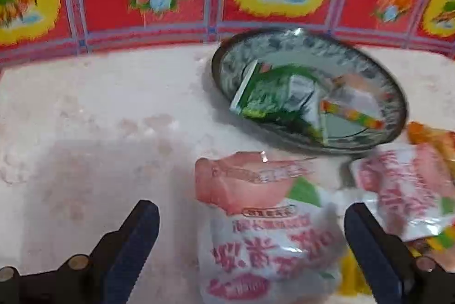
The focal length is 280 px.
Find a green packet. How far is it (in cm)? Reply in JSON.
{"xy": [285, 94], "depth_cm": 17.8}
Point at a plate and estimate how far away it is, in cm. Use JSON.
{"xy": [275, 46], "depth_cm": 28.6}
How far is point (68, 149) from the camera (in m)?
0.170
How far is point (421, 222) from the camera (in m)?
0.130
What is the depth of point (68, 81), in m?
0.220
